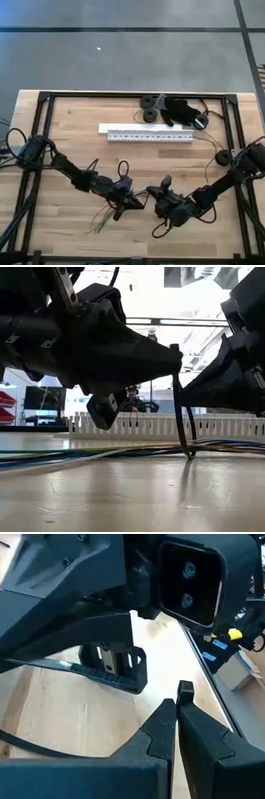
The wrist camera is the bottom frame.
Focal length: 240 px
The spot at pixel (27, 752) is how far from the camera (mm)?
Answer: 141 millimeters.
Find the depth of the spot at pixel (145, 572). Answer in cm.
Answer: 13.5 centimeters.
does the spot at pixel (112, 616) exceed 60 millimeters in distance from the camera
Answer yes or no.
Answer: Yes.
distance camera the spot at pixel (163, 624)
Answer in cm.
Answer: 41.0 centimeters.
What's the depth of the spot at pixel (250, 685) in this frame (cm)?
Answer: 237.4 centimeters.
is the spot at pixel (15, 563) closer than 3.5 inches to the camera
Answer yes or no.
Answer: No.
